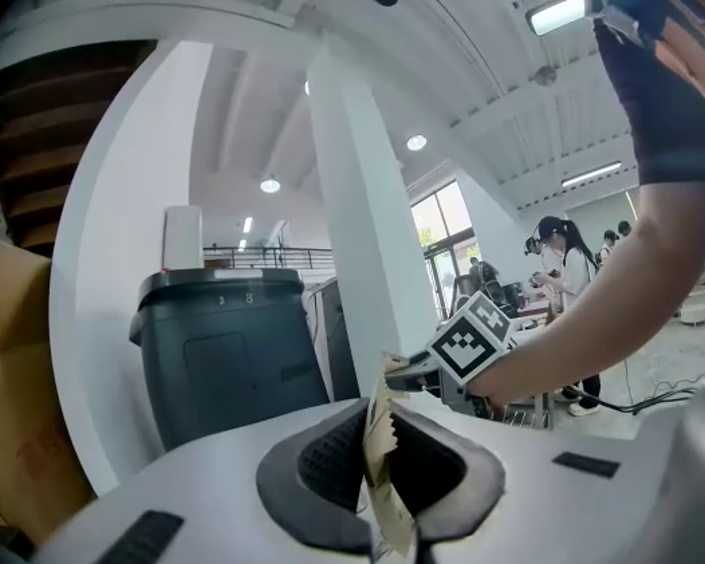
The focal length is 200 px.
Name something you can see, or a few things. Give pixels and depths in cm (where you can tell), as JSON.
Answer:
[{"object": "window", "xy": [441, 225]}, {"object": "paper toothbrush packet", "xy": [383, 461]}, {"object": "pillar", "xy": [363, 225], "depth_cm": 57.7}]

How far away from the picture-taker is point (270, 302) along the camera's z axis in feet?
2.008

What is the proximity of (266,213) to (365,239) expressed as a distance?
6029 millimetres

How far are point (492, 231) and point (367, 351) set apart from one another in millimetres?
5462

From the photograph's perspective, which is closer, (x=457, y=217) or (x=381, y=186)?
(x=381, y=186)

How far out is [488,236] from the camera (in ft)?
14.973

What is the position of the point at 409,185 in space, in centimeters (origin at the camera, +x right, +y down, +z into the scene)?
(167.0, -294.3, 570.5)

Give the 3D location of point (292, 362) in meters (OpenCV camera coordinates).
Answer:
(-0.192, 0.252, 0.604)

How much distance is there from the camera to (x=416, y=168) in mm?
4918

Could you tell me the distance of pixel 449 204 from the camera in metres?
5.381

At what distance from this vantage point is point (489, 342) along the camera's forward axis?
0.171 m

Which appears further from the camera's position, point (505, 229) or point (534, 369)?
point (505, 229)

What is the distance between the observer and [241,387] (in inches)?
18.45

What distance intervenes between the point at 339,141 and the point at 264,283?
555 millimetres

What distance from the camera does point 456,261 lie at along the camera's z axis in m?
5.542

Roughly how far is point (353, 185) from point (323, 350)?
83.6 cm

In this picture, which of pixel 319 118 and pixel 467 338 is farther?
pixel 319 118

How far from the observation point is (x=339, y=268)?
0.701 metres
